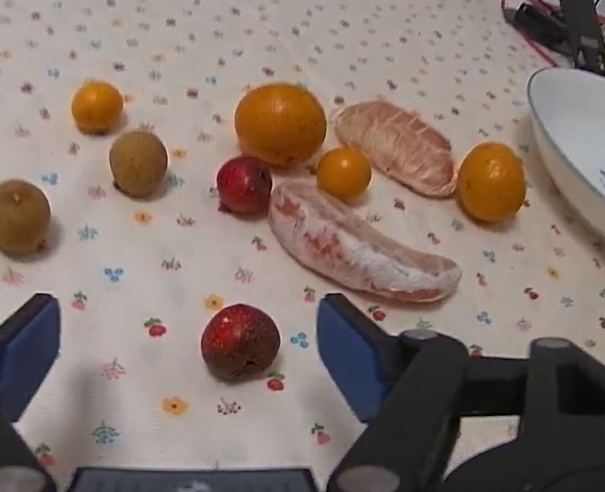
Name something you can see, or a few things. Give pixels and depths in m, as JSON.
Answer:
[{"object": "red fruit", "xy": [239, 341], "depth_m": 0.192}]

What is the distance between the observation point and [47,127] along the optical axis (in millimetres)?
266

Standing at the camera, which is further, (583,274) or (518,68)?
(518,68)

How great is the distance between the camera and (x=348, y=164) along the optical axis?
277 millimetres

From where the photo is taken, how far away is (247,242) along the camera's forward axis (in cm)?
25.3

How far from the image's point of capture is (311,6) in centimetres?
45.2

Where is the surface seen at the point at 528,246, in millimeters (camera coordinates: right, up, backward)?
(121, -3, -308)

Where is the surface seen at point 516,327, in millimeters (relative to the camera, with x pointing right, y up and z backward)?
(98, -39, -263)

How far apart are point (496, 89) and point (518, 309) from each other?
0.225 metres

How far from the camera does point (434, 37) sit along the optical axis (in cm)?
47.2

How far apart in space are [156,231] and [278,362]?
7.4cm

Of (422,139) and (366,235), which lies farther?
(422,139)

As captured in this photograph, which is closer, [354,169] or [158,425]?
[158,425]

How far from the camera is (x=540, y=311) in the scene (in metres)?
0.274

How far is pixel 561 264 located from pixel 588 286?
0.020 m

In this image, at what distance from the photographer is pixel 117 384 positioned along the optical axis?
7.47 inches

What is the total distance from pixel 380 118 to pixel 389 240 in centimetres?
8.9

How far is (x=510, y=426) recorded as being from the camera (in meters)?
0.221
